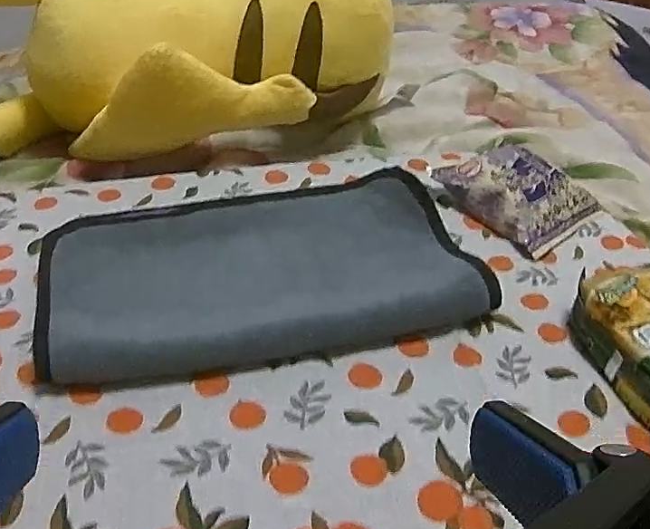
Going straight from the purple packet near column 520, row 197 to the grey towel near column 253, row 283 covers 0.24m.
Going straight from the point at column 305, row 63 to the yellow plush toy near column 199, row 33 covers 0.11m.
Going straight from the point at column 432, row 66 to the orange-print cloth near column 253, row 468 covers 0.69m.
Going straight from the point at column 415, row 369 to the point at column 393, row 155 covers 0.34m.
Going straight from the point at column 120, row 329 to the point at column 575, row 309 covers 0.30m.
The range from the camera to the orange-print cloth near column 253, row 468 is 0.35m.
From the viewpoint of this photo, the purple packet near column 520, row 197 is 0.54m away.
